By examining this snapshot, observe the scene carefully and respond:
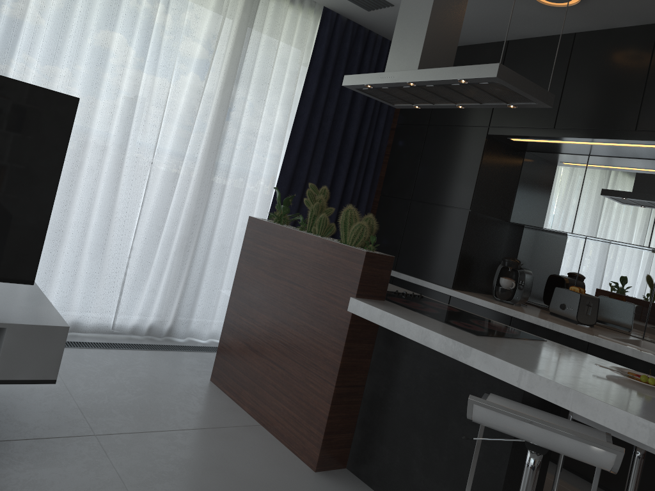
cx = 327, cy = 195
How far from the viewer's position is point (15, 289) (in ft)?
7.40

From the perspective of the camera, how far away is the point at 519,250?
4328mm

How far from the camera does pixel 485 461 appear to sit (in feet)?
6.55

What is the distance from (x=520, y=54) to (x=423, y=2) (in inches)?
48.5

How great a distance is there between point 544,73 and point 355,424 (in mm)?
2515

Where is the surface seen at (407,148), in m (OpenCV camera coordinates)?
(0.64, -0.37, 4.53)

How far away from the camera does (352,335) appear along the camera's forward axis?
244 cm

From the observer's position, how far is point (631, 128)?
318 cm

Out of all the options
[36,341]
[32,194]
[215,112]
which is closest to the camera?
[36,341]

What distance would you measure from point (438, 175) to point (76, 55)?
256 centimetres

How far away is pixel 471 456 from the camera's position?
204cm

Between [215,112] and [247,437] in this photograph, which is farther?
[215,112]

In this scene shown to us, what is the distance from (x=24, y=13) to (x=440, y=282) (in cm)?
307

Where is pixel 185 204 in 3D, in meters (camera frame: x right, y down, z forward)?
(-0.96, 0.06, 3.82)

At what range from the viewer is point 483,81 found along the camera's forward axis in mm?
2467

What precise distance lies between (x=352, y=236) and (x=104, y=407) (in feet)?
4.47

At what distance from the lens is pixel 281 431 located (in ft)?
8.64

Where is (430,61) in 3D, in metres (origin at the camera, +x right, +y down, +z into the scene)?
(0.53, -0.69, 2.92)

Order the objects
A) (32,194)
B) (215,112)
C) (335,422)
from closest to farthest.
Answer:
(32,194), (335,422), (215,112)

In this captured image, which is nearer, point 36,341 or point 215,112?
point 36,341

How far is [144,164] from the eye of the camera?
3.58m

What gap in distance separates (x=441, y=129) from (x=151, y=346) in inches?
101

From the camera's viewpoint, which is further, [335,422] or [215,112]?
[215,112]
